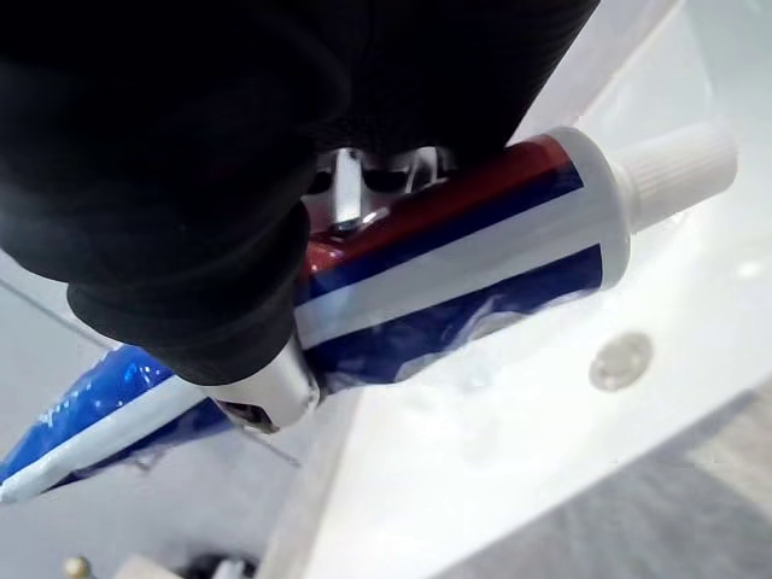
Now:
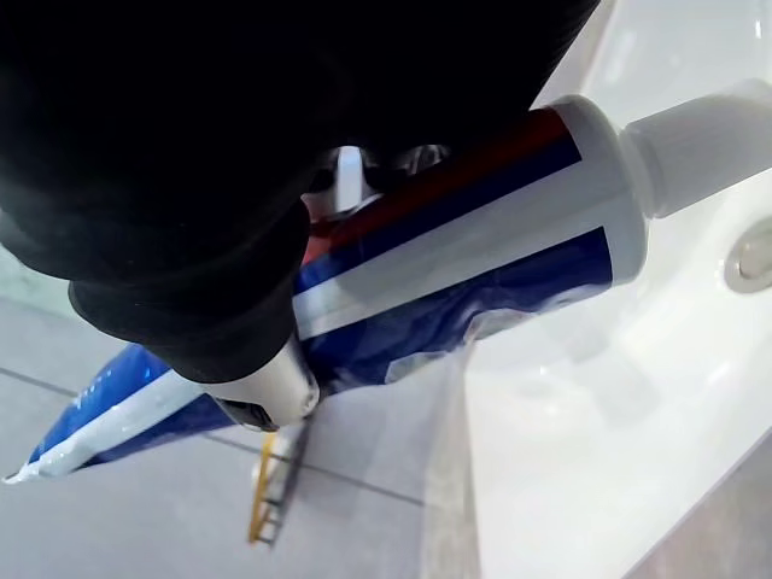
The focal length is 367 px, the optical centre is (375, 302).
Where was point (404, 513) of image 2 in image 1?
[294, 475]
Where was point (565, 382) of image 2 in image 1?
[464, 413]
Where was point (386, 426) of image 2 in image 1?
hidden
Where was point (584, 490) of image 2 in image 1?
[444, 512]
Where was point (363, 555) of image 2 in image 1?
[244, 501]
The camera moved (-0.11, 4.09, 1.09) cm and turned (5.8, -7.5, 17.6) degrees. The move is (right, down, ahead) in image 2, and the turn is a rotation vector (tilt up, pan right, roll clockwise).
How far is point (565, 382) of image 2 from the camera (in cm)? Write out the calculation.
Match in image 1: (464, 413)
Lens distortion: small
Without the rotation = (464, 413) rotated by (-5.8, 7.5, -17.6) degrees = (559, 418)
Shift in y = 418 - 382 = 36 px
Pixels from centre = 418 - 302 = 116 px
Depth = (focal length * move down - pixels from centre * move ahead) / shift = (367 * 4.09 - 116 * 1.09) / 36 = (1501.03 - 126.44) / 36 = 1374.59 / 36 = 38.2 cm
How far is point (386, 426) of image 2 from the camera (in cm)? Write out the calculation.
Match in image 1: hidden, so can't triangulate
Estimated depth ~ 64.4 cm
